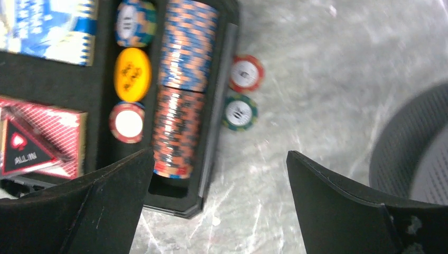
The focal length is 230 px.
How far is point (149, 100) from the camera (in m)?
0.204
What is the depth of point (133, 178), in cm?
11.9
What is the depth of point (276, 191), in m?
0.266
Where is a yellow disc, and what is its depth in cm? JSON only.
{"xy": [132, 64], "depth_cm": 20.4}
